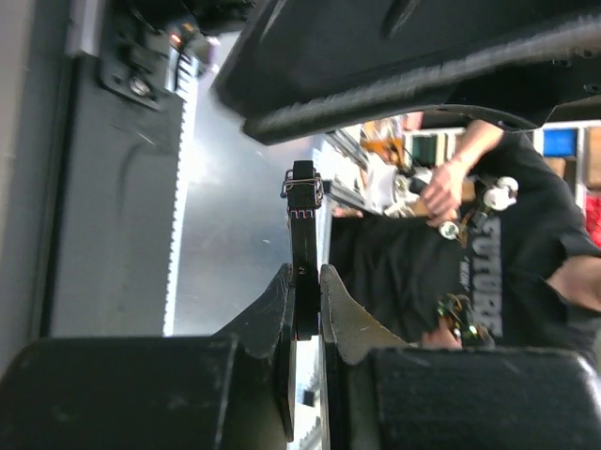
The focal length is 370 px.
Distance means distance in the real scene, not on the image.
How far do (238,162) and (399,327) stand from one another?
76.9cm

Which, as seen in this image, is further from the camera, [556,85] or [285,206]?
[285,206]

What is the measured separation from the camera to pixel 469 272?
1.064 metres

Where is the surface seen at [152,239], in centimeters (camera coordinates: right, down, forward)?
(-15.1, 1.4, 36.2)

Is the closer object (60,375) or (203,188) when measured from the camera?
(60,375)

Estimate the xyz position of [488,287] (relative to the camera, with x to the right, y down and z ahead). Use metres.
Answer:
(0.517, 0.175, 1.028)

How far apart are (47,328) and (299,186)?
0.915 ft

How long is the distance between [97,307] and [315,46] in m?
0.312

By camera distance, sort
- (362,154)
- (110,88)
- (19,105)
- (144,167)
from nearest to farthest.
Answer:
1. (19,105)
2. (110,88)
3. (144,167)
4. (362,154)

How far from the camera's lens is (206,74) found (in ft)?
1.407

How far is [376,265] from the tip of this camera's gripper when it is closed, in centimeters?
97.0

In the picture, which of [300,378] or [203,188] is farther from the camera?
[300,378]

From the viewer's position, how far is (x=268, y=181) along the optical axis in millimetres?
577

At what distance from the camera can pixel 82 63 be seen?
0.292m

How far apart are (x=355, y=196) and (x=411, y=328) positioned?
428mm

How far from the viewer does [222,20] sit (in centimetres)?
28.8

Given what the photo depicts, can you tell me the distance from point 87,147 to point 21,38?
8.3cm

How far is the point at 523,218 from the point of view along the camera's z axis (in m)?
1.011

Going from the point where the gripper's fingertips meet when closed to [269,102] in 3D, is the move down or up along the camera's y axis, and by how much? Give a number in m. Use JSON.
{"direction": "up", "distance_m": 0.049}

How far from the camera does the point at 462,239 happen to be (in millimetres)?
1082

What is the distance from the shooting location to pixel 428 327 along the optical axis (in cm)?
104.4

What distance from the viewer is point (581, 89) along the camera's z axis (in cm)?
13.1

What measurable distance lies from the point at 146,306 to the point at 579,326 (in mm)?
998

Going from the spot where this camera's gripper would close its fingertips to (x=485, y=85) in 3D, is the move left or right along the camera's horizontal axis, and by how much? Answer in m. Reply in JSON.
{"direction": "right", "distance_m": 0.066}

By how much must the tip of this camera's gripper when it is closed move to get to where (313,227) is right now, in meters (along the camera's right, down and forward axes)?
(0.001, -0.019, -0.041)

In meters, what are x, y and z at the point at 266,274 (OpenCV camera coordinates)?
(-0.062, 0.077, 0.581)

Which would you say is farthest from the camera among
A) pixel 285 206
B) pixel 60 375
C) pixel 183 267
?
pixel 285 206
